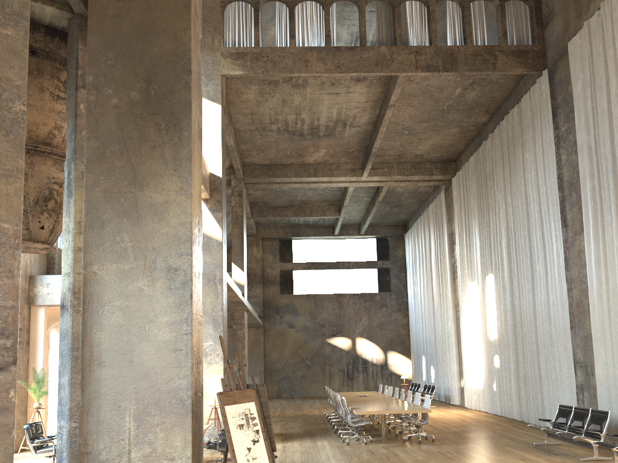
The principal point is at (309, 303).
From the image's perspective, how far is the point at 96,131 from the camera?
215 inches

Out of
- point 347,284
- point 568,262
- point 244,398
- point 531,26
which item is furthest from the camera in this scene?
point 347,284

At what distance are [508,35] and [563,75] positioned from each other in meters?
2.14

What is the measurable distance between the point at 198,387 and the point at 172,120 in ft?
9.13

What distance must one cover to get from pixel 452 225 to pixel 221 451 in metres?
14.9

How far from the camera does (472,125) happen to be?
17252 millimetres

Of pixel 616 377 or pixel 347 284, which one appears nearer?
pixel 616 377

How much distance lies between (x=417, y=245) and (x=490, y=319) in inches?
389

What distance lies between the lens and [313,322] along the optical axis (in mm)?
28995

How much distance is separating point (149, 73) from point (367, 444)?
28.3 feet

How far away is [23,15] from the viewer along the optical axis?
4950 mm

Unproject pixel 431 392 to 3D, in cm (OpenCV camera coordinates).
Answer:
(479, 351, 2078)

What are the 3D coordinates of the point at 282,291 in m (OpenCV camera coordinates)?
(-1.48, -0.64, 29.14)

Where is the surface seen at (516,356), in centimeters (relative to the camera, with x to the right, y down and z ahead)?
(579, 149, 1478)

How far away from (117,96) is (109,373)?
2854 mm

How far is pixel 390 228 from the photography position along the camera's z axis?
2939 centimetres

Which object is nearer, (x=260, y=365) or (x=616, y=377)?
(x=616, y=377)

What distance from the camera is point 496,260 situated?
16.1 meters

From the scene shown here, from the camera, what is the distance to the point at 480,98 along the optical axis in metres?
15.5

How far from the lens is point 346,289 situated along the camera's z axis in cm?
5762

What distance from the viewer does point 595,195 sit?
10877 millimetres

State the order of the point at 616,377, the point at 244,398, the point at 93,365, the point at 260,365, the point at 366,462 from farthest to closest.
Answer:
the point at 260,365 > the point at 616,377 > the point at 366,462 > the point at 244,398 > the point at 93,365

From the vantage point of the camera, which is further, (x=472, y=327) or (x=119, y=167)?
(x=472, y=327)
